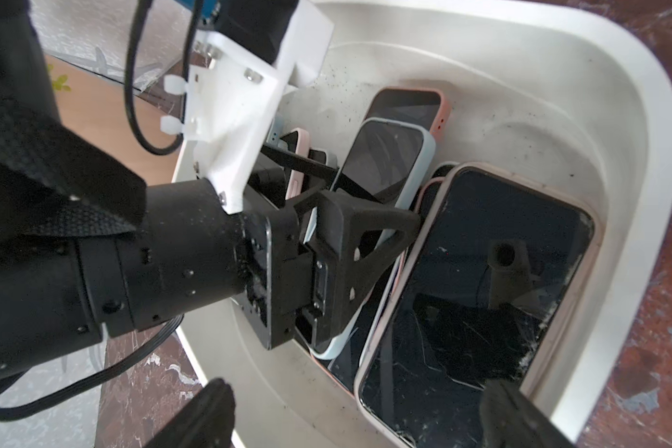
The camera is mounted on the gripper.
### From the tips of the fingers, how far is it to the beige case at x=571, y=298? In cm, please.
The beige case at x=571, y=298 is 12.1cm away.

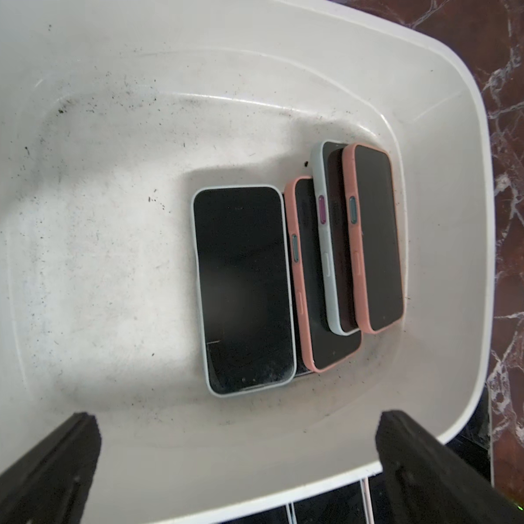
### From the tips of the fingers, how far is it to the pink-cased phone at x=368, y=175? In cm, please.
The pink-cased phone at x=368, y=175 is 21.4cm away.

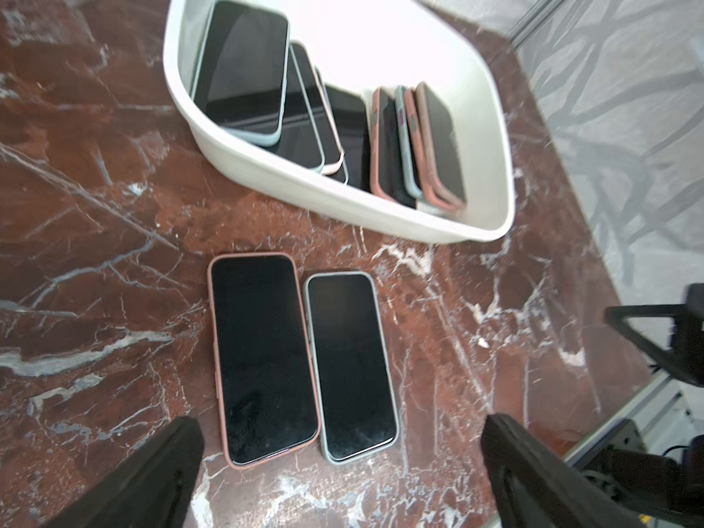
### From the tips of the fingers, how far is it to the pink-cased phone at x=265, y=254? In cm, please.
The pink-cased phone at x=265, y=254 is 18.8cm away.

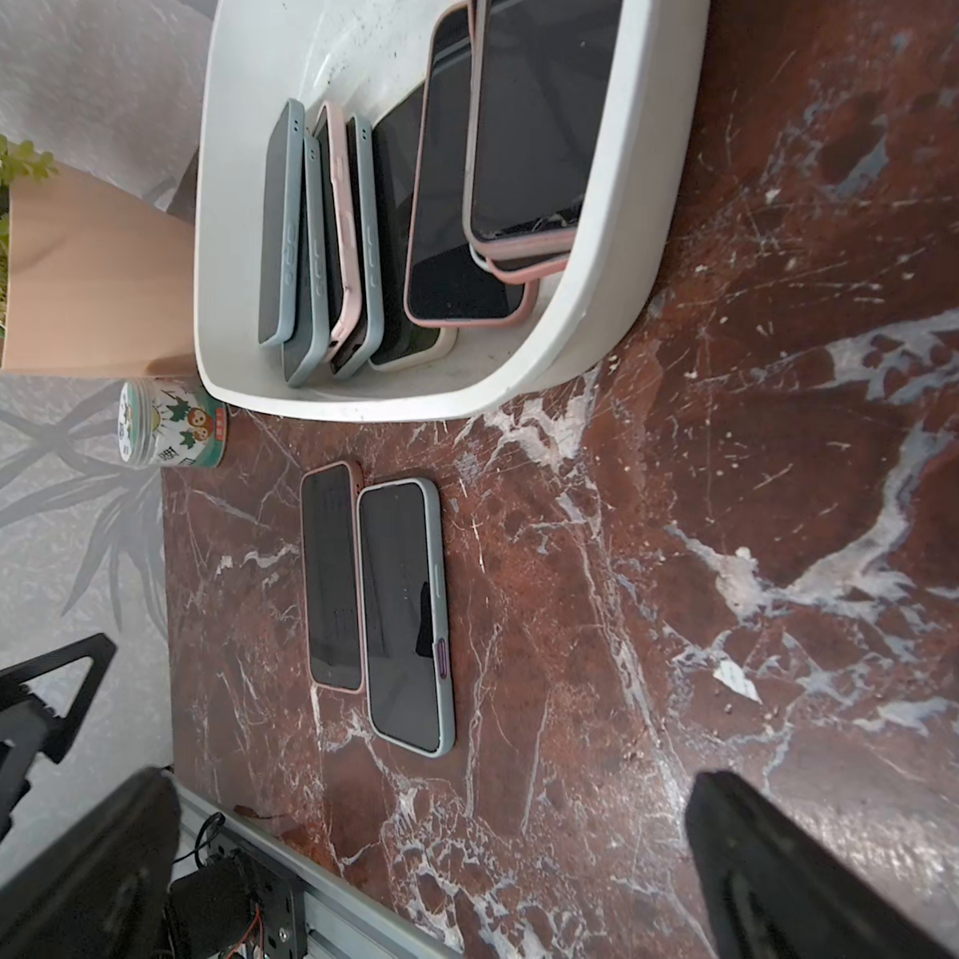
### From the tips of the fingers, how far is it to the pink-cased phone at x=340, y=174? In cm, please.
The pink-cased phone at x=340, y=174 is 34.1cm away.

